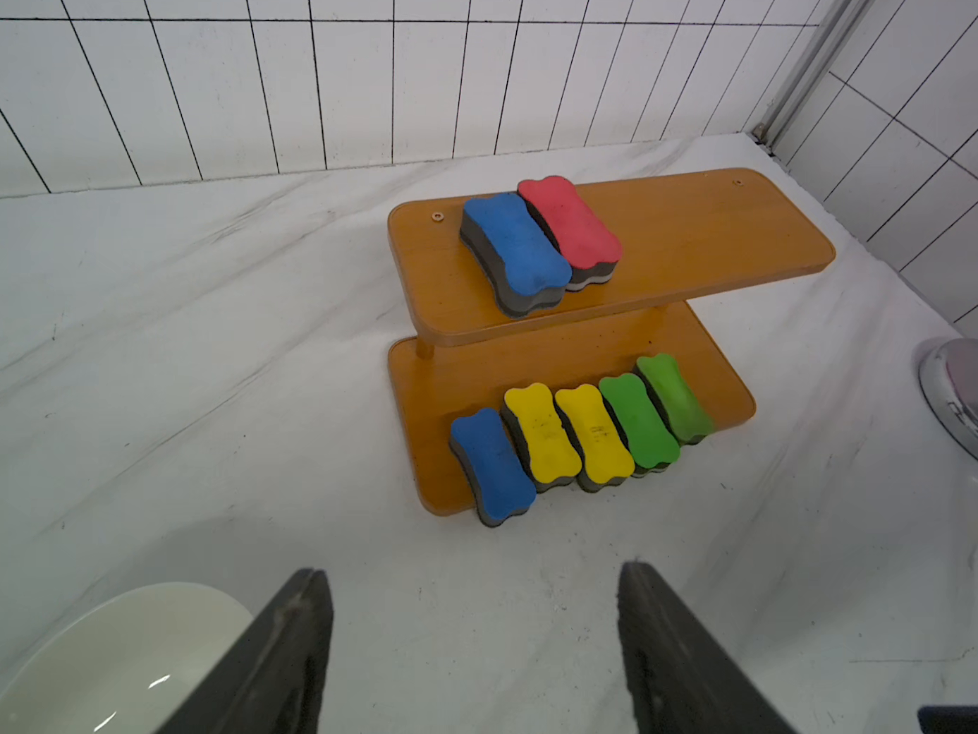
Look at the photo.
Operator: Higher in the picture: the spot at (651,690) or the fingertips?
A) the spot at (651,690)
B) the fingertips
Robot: B)
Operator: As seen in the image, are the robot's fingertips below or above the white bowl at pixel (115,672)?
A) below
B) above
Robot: B)
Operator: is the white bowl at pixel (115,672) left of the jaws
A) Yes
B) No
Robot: A)
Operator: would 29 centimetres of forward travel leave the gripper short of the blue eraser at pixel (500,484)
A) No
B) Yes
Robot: A)
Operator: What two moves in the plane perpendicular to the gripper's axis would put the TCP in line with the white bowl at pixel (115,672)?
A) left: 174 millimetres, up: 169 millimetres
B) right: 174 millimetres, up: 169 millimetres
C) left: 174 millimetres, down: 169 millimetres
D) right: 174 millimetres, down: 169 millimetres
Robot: C)
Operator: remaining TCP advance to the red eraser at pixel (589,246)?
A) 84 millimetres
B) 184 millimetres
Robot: B)
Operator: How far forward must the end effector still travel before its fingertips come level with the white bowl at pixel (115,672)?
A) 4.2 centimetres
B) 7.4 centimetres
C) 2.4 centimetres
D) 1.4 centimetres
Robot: B)
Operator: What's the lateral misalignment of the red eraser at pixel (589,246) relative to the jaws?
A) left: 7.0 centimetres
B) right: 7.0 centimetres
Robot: B)
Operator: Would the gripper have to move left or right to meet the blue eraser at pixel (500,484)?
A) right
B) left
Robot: A)
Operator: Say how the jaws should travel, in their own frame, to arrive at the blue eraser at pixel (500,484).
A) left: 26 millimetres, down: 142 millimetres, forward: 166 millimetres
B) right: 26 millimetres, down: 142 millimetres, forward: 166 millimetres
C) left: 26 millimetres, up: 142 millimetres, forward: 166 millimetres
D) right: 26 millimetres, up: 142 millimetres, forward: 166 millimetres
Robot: B)
